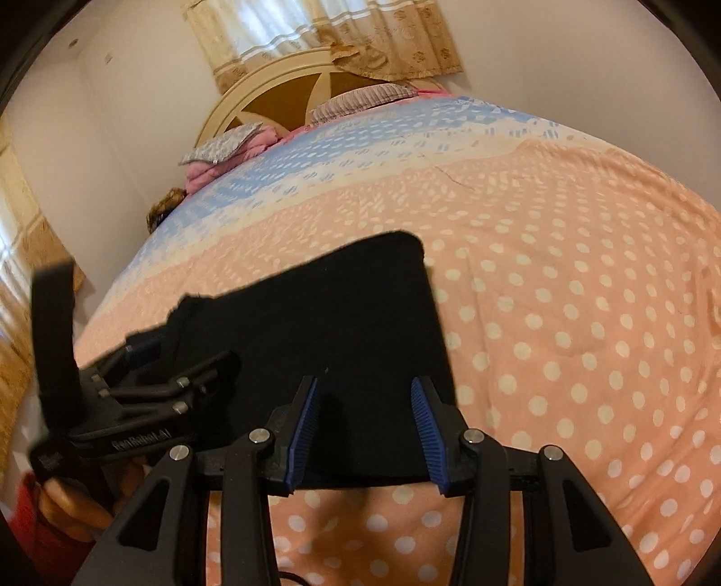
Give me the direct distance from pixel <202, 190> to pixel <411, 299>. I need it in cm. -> 137.8 centimeters
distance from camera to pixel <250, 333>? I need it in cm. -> 17.1 centimeters
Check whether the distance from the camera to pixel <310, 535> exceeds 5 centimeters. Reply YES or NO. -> YES
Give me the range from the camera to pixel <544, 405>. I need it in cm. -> 9.9 centimeters
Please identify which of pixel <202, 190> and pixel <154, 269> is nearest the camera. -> pixel <154, 269>
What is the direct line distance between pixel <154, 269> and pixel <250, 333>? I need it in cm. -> 52.7 centimeters
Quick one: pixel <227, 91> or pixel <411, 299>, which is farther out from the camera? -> pixel <227, 91>
